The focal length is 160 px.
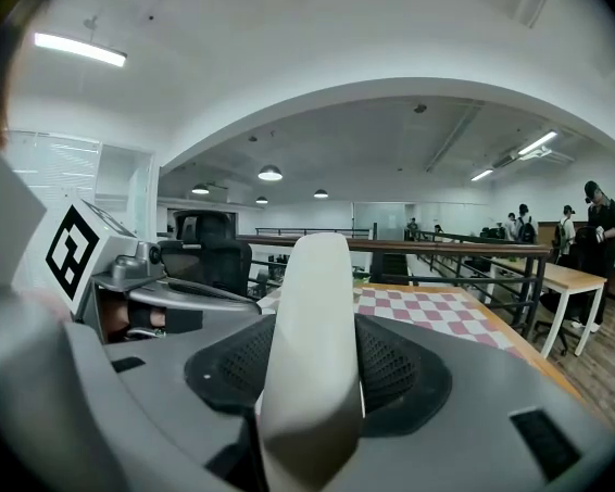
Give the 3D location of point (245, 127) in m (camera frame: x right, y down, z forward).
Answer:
(-0.685, -1.260, 1.454)

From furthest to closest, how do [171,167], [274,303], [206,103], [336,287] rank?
[171,167], [206,103], [274,303], [336,287]

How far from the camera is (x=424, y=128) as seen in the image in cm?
275.0

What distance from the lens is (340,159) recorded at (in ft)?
16.268

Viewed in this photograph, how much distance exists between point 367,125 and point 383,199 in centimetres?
332.0

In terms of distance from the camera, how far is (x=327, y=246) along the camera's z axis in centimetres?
12.3

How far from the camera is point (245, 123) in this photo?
1.373 m

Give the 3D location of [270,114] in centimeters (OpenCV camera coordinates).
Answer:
(-36.6, -123.2, 126.0)

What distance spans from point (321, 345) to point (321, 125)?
416.9 centimetres

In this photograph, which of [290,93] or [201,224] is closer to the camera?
[201,224]

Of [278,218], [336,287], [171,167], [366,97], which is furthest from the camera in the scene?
[278,218]

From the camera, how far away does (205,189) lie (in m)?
4.400

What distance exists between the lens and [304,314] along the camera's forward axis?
87mm

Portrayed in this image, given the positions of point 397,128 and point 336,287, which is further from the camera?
point 397,128

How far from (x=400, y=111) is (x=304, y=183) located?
15.391ft

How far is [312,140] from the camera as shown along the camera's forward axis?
387.3cm

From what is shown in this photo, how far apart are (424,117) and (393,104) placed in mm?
849

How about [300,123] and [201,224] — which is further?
[300,123]

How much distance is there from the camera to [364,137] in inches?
139.83

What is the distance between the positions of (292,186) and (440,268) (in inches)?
239.33

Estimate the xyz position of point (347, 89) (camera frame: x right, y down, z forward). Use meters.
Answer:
(0.294, -1.194, 0.921)

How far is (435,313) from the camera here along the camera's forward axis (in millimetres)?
522

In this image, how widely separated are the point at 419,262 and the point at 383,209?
297.9cm
